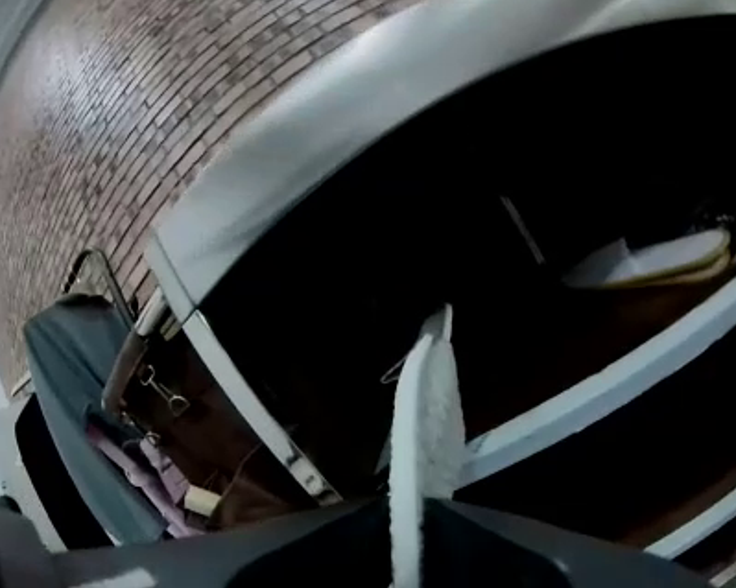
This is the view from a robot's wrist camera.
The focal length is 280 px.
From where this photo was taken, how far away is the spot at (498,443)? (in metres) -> 0.191 metres
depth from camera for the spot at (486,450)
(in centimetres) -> 19.3 centimetres
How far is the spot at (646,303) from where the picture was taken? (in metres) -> 0.227 metres
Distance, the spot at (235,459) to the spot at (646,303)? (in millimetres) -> 507 millimetres
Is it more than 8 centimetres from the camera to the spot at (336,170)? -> yes
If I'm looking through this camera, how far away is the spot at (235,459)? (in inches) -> 10.7 inches
